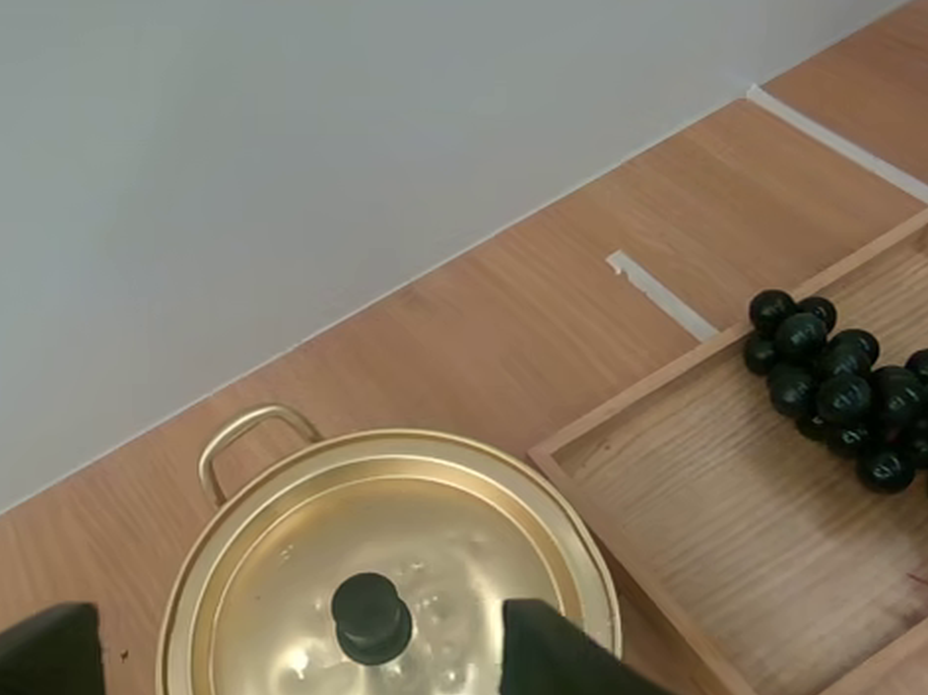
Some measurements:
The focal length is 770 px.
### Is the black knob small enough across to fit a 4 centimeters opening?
Yes

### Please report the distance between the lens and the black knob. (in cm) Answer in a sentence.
Relative to the camera, the black knob sits at a depth of 25.6 centimeters.

